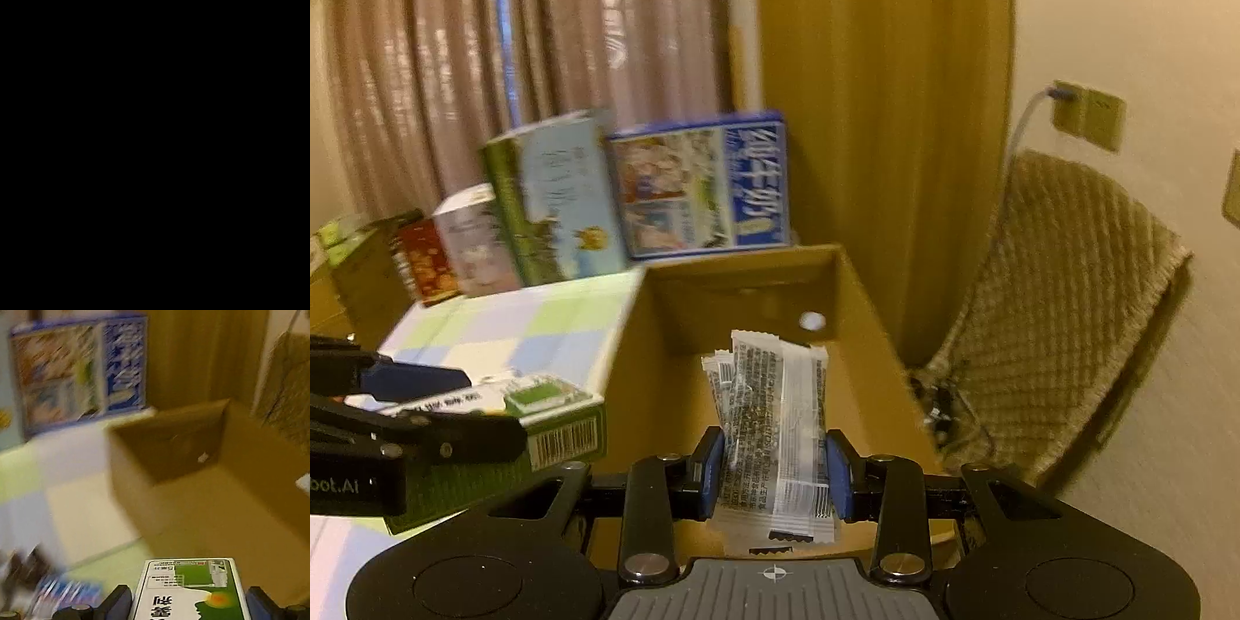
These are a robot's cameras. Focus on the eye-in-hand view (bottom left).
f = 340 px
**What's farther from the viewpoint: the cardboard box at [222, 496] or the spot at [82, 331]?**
the spot at [82, 331]

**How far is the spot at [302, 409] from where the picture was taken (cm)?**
about 86.3 cm

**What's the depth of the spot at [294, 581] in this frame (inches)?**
about 15.9 in

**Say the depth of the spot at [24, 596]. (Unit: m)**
about 0.380 m

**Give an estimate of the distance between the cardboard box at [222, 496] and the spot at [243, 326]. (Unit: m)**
about 0.631 m

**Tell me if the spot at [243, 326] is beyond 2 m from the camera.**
no

